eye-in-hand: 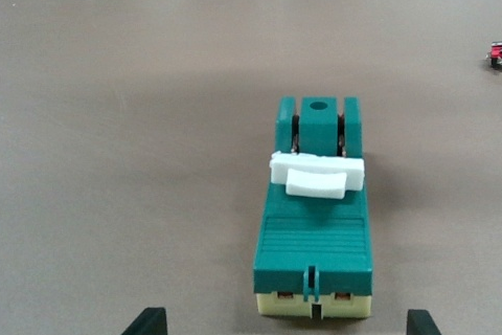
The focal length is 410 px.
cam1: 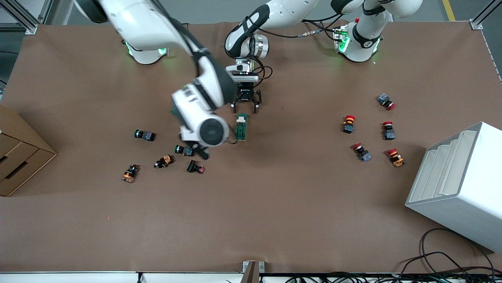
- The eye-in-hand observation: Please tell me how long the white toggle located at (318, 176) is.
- Looks like 0.038 m.
